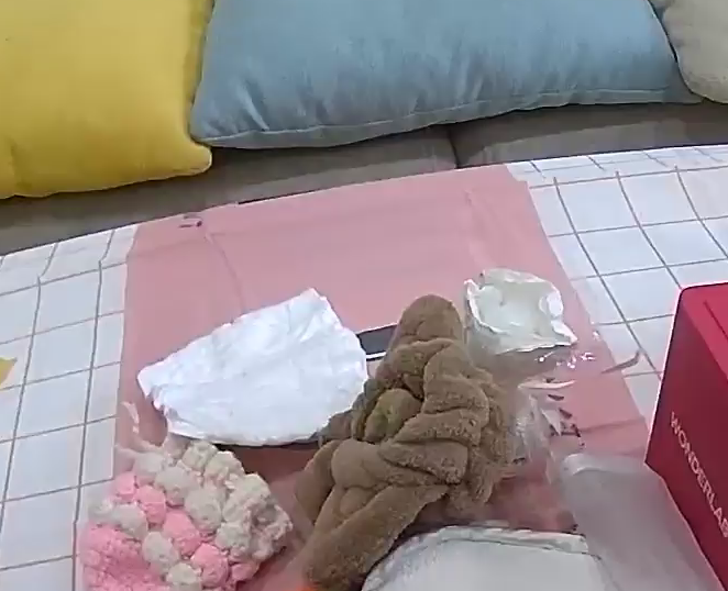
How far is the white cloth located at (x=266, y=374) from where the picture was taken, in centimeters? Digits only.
44.5
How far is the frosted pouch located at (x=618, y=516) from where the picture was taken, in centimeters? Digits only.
33.2
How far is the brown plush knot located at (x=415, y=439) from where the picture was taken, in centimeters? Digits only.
29.7
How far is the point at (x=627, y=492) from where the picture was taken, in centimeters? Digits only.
34.6
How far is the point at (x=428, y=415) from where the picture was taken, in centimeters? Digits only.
29.8
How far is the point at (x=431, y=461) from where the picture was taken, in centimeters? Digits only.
29.3
